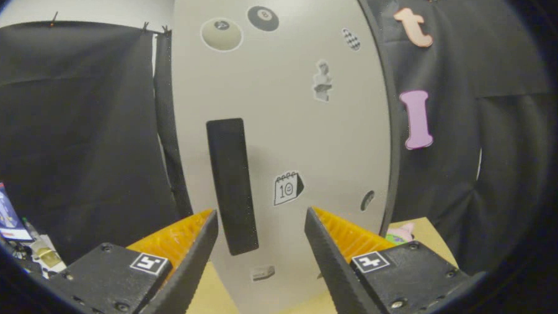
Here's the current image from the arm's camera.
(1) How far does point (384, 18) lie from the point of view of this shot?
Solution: around 66.7 cm
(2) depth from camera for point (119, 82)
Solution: around 68.9 cm
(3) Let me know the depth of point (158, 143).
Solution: around 93.5 cm
